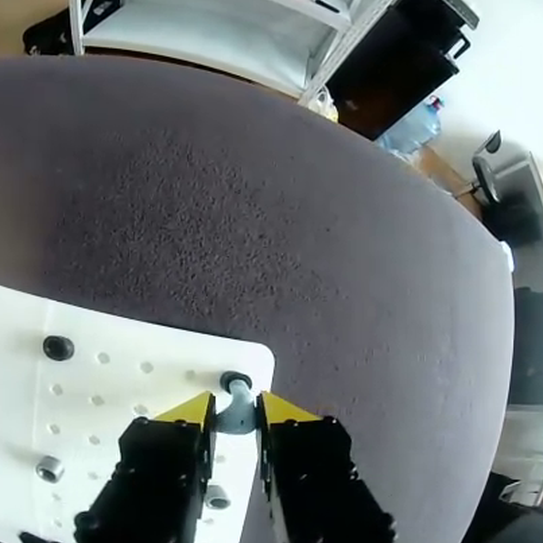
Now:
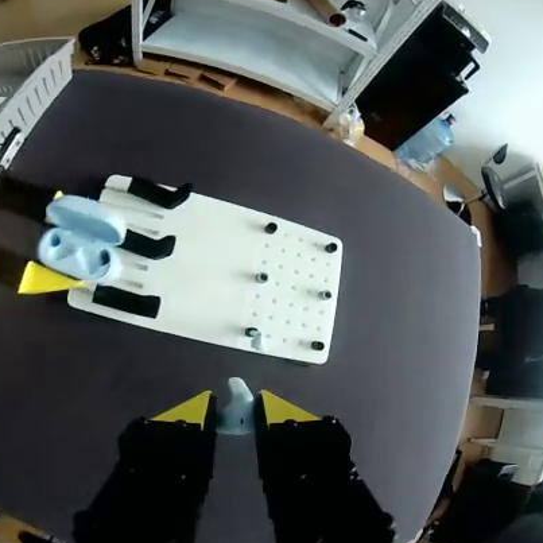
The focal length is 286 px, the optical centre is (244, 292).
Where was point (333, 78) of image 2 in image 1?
[301, 62]
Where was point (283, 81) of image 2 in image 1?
[242, 66]
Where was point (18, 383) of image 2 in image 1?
out of view
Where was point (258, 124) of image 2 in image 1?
[94, 86]
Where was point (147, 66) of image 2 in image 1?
[88, 62]
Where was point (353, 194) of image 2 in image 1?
[305, 206]
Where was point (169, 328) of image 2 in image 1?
out of view
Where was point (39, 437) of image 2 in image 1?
out of view
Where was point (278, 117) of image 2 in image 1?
[143, 67]
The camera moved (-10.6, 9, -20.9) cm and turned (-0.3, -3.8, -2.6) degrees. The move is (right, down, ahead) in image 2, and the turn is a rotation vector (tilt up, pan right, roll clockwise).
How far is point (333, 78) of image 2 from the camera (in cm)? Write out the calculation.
Match in image 1: (301, 62)
Lens distortion: too large to triangulate
Estimated depth: about 123.1 cm
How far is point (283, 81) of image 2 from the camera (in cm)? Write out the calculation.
Match in image 1: (242, 66)
Lens distortion: too large to triangulate
Estimated depth: about 113.3 cm
